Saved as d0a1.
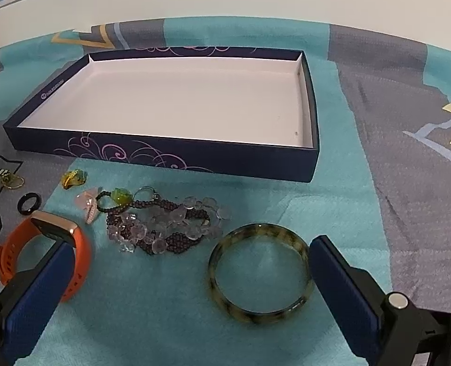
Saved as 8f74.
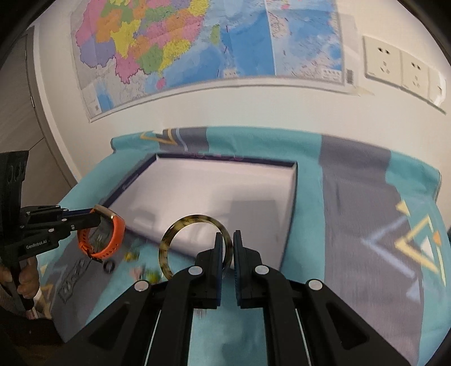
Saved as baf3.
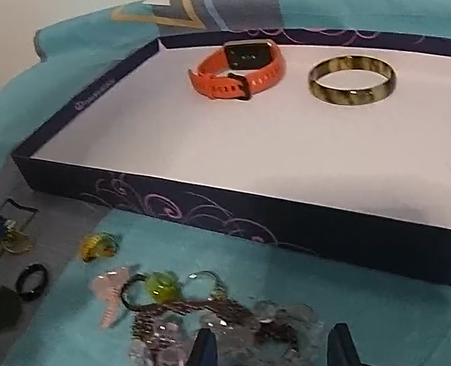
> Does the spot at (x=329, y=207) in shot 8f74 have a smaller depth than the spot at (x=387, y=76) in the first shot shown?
Yes.
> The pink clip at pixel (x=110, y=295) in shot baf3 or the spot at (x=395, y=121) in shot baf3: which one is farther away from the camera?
spot at (x=395, y=121) in shot baf3
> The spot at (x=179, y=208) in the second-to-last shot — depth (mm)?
257
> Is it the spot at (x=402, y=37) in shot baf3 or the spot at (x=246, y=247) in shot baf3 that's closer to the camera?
spot at (x=246, y=247) in shot baf3
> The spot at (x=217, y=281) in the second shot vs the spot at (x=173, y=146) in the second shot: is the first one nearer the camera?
Yes.
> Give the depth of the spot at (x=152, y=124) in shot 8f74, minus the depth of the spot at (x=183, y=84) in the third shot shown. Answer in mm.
115
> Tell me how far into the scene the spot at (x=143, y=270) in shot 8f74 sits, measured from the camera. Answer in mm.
186
